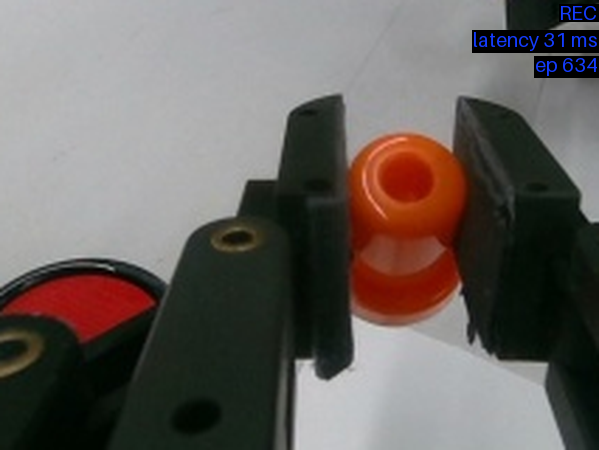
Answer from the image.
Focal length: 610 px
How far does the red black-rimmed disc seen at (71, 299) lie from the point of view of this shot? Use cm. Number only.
19.8
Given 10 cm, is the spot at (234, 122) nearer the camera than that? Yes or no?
No.
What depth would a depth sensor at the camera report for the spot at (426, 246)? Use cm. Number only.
9.6
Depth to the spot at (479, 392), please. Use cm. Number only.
20.4
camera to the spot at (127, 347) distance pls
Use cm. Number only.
7.4
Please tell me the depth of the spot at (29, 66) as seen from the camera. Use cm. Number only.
28.5
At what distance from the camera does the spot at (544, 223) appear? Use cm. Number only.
7.6
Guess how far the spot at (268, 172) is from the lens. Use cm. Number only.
25.9
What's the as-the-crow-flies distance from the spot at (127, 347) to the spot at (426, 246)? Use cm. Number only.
4.7
